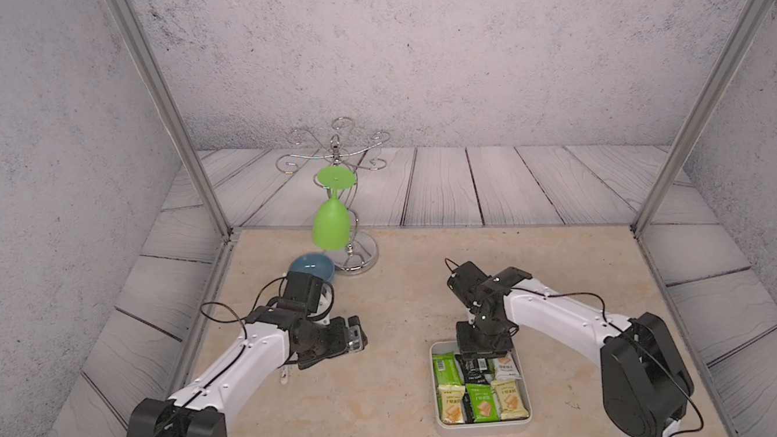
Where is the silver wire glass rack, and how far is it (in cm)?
(360, 255), 122.1 cm
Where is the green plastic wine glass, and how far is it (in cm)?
(330, 227), 90.9 cm
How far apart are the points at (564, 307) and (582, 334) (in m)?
0.051
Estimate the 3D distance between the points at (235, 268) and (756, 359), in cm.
120.9
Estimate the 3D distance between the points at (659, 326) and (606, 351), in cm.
7.8
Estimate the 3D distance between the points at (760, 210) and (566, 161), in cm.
41.6
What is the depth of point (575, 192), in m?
1.193
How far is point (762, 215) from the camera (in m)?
0.848
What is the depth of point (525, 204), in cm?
122.1
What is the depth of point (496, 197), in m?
1.202
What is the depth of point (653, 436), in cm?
51.2
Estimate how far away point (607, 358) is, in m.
0.504
